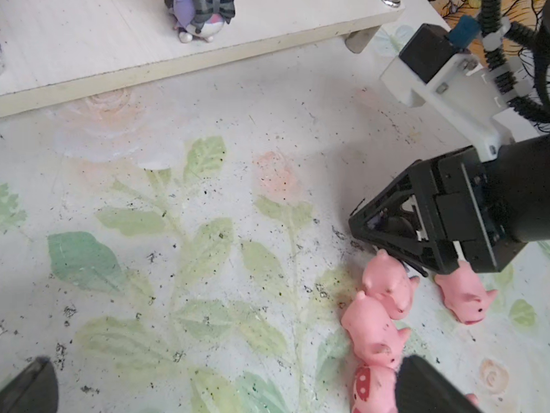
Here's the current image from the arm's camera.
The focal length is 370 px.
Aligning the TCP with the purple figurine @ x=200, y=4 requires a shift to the left.
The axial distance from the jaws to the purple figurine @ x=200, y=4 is 18 cm.
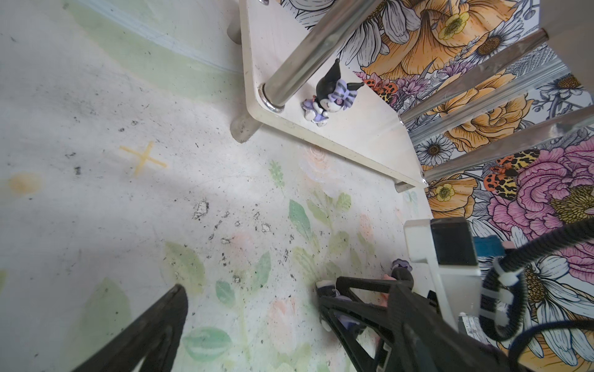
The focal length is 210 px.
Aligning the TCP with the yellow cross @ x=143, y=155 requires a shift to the left.
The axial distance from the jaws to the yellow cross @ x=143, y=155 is 10 cm.
